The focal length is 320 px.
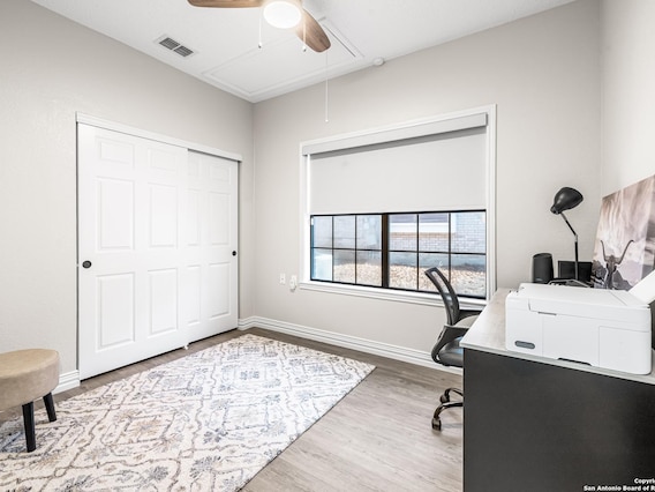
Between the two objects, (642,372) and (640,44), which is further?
(640,44)

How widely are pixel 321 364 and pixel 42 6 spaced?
3.60m

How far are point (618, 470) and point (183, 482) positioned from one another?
1.77 m

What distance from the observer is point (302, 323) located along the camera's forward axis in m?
3.76

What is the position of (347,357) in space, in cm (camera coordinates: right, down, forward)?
(19, 109, 316)

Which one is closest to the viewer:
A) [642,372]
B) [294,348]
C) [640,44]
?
[642,372]

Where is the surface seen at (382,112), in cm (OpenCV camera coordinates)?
(53, -132, 320)

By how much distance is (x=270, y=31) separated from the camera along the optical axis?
2675mm

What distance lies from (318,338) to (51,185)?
9.24 ft

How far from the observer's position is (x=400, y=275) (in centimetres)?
327

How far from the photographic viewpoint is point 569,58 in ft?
7.99

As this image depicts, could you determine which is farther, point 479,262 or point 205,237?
point 205,237

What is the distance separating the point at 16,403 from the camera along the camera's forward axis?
1.67 metres

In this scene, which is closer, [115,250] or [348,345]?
[115,250]

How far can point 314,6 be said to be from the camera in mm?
2369

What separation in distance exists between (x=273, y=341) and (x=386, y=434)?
189cm

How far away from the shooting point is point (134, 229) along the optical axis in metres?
2.90

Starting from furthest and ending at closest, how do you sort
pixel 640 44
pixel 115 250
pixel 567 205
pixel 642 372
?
pixel 115 250, pixel 567 205, pixel 640 44, pixel 642 372

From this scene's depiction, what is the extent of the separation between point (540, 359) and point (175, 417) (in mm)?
2099

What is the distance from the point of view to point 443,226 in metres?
3.03

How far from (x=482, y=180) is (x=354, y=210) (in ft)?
4.02

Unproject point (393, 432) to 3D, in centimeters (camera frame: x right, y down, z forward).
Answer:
(40, 114, 198)

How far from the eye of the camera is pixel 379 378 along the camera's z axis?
8.93ft
